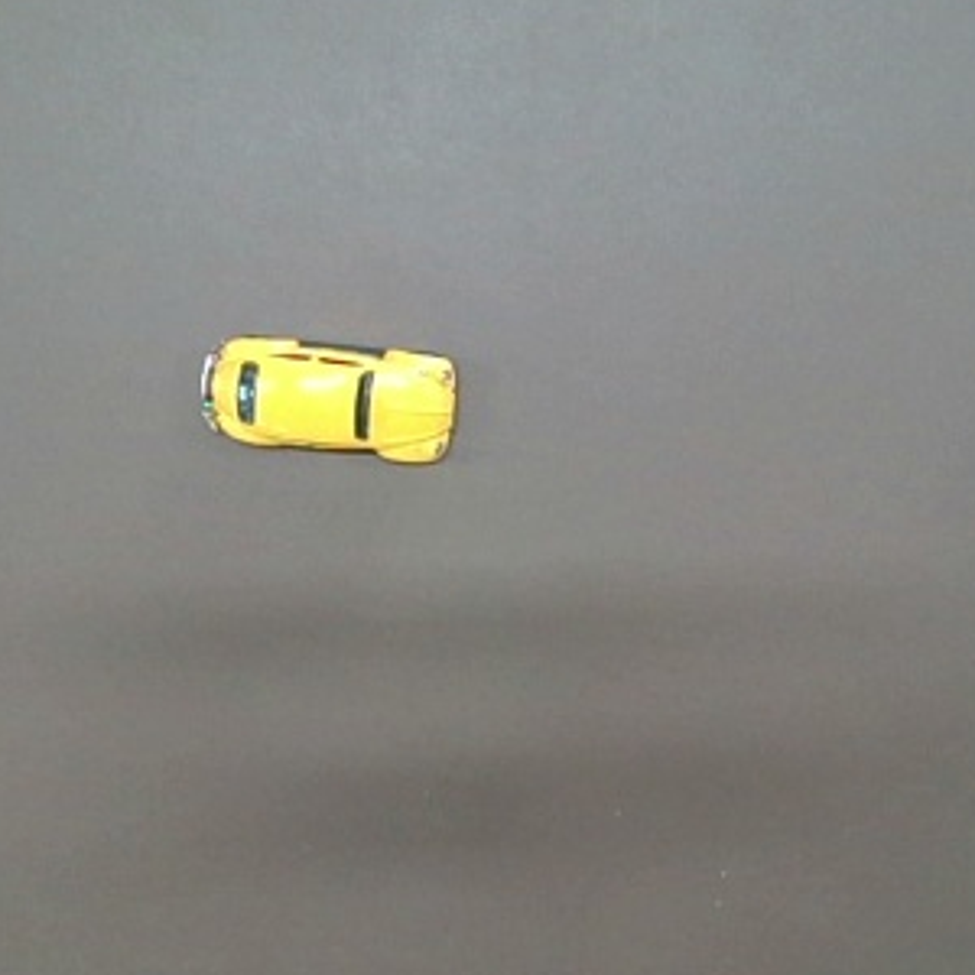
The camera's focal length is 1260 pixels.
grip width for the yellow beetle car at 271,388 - 46 mm
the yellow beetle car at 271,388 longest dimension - 107 mm
